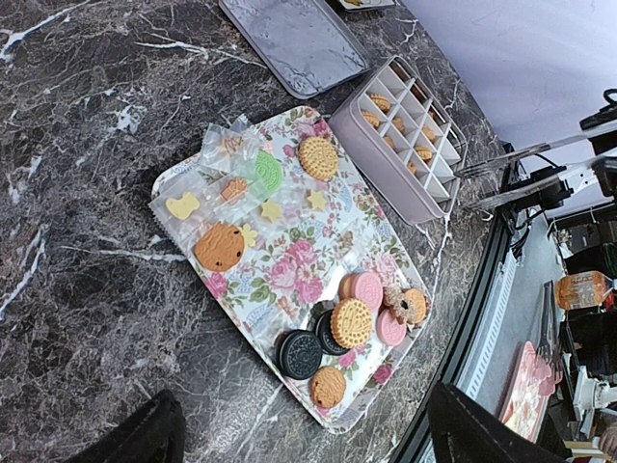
Is the spot at pixel (x=308, y=342) less than 600mm away from where the picture was taken? Write 1 for yes and 0 for no. 1
Determine the distance from the spot at pixel (x=174, y=256) to the spot at pixel (x=112, y=109). Report lengths in mm. 145mm
what depth is the spot at pixel (x=42, y=149) at
Report lengths in mm. 209mm
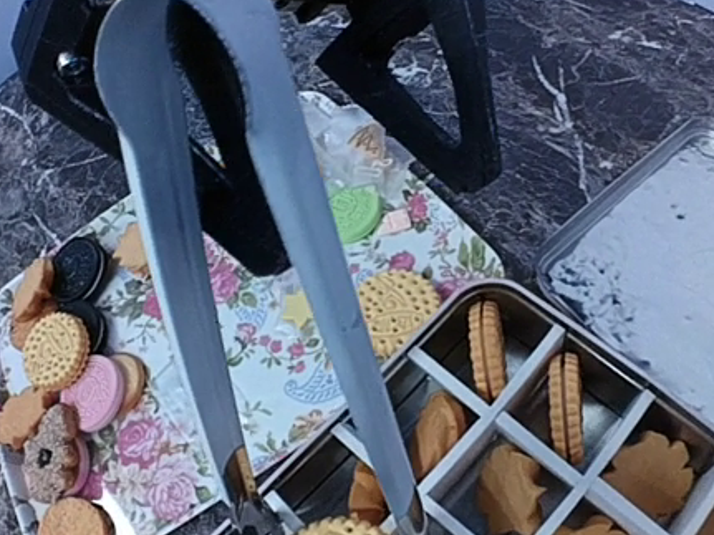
Is the spot at pixel (x=698, y=171) less than 100mm away from where the picture was taken? Write 1 for yes and 0 for no. 0
Determine the distance from the spot at pixel (x=663, y=441) to the spot at pixel (x=58, y=507). Report lengths in mm. 298mm
what depth is the spot at pixel (x=130, y=469) at
Report lengths in mm. 272mm
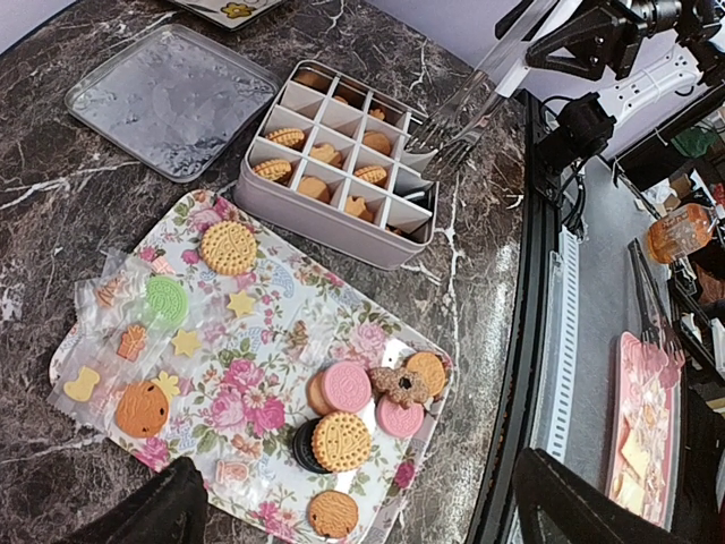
Is the spot at pixel (x=189, y=373) less than 600mm away from where the picture was taken? Write 1 for yes and 0 for no. 1
Determine the distance from the spot at pixel (x=66, y=404) to the spot at pixel (x=608, y=258). Report lengths in mm. 765mm
what depth is the spot at pixel (x=66, y=404) at
Report lengths in mm. 206mm
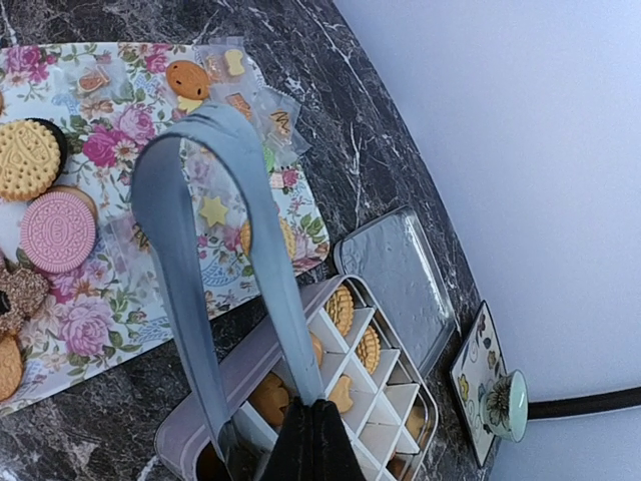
Is the spot at pixel (x=485, y=46) less than 1100mm away from where the picture was taken? Write 1 for yes and 0 for no. 1
Determine the distance from the spot at pixel (x=552, y=116) to the spot at pixel (x=115, y=392). Report lengths in mm. 620mm
what depth is the spot at pixel (x=552, y=116) at
Report lengths in mm. 420mm
